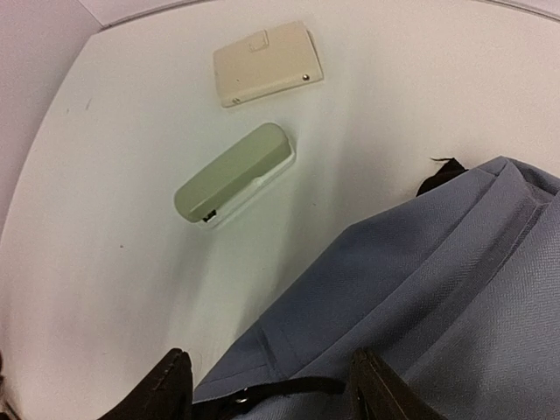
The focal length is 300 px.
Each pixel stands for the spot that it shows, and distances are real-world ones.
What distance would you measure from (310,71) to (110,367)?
35.7cm

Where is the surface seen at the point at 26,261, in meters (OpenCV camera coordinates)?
(-0.368, 0.075, 0.340)

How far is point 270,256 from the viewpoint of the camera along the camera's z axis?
23.9 cm

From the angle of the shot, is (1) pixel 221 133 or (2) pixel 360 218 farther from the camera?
(1) pixel 221 133

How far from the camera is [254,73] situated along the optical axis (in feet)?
0.91

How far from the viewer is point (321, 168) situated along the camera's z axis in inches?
9.76

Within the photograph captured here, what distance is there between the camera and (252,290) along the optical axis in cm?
23.5

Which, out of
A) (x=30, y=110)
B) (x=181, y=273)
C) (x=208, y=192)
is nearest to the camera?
(x=208, y=192)

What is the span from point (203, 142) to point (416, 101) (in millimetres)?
208

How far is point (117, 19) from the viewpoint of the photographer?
496mm

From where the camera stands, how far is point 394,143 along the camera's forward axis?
0.23 m

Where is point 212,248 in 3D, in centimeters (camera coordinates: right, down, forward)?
(-5.3, 3.2, 25.6)

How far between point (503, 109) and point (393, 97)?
110 mm

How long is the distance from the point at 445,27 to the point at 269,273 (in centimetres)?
31.8

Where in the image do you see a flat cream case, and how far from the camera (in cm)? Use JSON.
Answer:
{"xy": [266, 63], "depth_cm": 27.5}

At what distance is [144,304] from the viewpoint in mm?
260

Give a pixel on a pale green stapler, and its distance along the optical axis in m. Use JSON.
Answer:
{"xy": [234, 173], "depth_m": 0.226}

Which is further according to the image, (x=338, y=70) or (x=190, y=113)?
(x=190, y=113)

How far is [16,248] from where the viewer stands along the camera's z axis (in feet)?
1.18
